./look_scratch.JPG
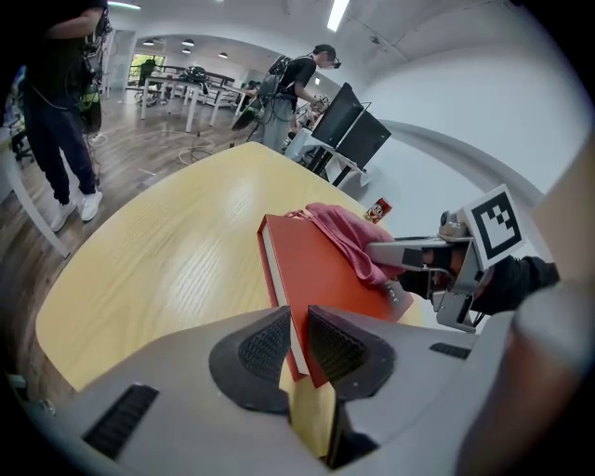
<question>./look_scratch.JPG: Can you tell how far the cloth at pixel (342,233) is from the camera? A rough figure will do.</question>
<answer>19 cm</answer>
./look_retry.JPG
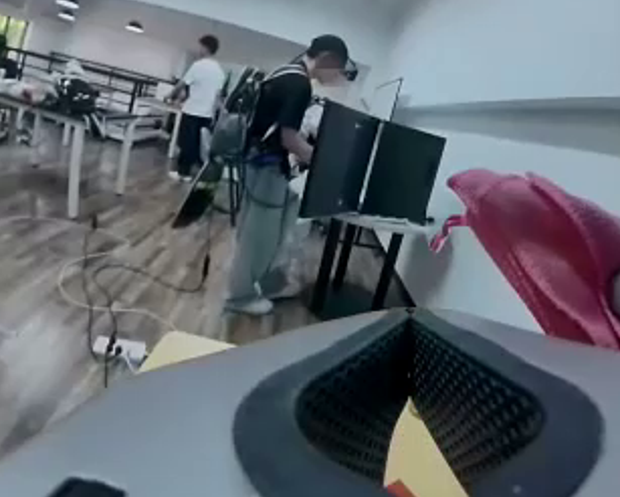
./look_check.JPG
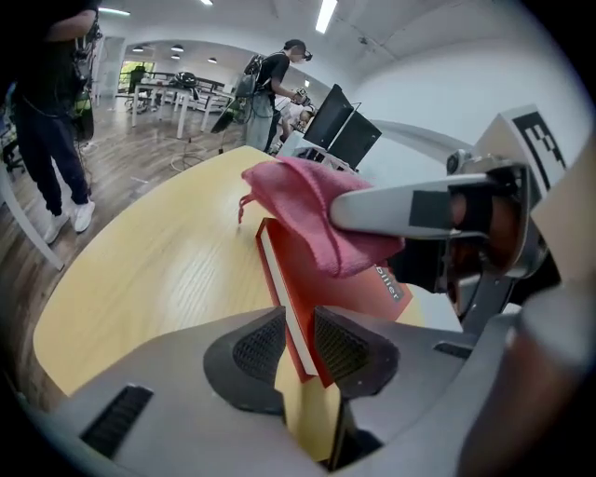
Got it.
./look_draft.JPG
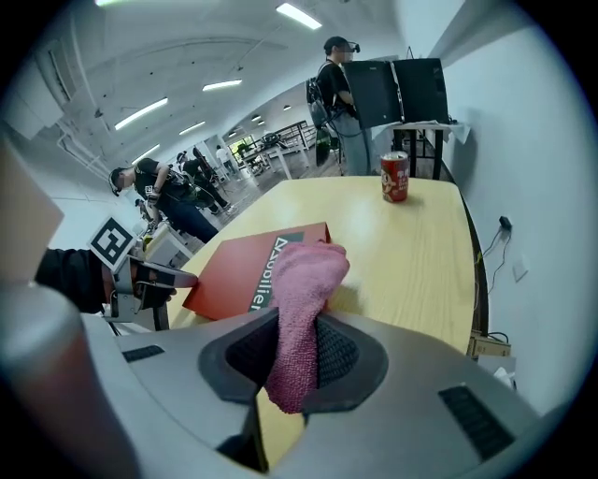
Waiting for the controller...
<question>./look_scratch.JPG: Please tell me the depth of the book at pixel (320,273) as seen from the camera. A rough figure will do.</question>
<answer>14 cm</answer>
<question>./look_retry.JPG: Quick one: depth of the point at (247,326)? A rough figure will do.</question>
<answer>177 cm</answer>
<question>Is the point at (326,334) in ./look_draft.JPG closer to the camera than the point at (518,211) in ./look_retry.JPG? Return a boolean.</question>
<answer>true</answer>
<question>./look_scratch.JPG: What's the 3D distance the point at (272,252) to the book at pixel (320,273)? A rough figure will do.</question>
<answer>5 cm</answer>
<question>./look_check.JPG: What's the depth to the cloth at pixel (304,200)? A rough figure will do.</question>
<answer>11 cm</answer>
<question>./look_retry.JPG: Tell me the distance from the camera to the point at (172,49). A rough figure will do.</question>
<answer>440 cm</answer>
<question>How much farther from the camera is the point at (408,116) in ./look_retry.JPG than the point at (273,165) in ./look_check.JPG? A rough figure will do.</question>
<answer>250 cm</answer>
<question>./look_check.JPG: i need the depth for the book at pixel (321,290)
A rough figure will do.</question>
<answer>13 cm</answer>
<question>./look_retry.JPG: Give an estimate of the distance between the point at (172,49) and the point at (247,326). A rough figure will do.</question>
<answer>485 cm</answer>
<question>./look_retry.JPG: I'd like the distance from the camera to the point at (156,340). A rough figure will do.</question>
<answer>152 cm</answer>
